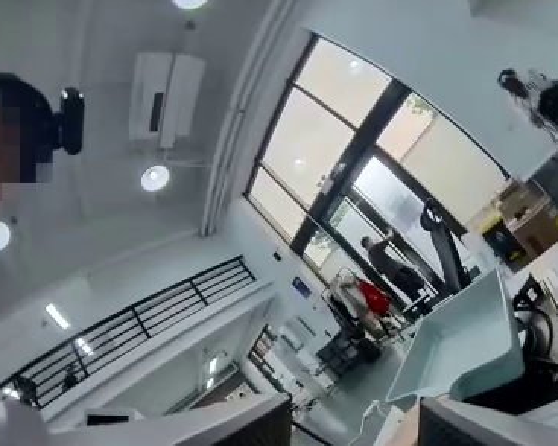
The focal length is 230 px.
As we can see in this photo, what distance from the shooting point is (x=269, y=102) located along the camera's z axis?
4.202 m

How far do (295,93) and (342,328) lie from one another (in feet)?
13.574

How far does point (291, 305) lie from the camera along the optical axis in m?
4.696

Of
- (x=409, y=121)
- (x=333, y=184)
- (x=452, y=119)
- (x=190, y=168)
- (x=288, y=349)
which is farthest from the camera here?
(x=190, y=168)

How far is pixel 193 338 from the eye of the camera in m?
3.896

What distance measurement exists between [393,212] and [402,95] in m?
1.607

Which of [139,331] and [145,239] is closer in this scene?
[139,331]

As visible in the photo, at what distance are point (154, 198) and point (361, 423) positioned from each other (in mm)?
5739

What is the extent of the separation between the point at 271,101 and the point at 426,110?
2650 millimetres

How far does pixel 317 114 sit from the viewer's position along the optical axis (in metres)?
3.739

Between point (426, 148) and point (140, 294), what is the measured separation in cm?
533.8

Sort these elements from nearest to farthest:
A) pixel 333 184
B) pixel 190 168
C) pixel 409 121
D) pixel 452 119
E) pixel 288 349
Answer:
pixel 452 119, pixel 409 121, pixel 333 184, pixel 288 349, pixel 190 168

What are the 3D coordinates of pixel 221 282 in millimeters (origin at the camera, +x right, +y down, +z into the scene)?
(-1273, 1221, 4973)

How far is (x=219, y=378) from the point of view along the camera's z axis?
238.50 inches

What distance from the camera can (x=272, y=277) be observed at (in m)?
4.921

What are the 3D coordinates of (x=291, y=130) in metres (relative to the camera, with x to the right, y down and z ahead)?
(0.166, -1.663, 4.229)

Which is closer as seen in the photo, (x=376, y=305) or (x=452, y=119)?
(x=452, y=119)

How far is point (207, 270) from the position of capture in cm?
506.4

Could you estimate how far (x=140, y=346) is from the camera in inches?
135.08

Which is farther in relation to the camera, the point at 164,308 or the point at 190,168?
the point at 190,168

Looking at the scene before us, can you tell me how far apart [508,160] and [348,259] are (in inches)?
110.59

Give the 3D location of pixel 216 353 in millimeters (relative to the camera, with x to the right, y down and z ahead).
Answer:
(-1657, 3004, 5075)

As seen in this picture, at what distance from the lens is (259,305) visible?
4.826 m
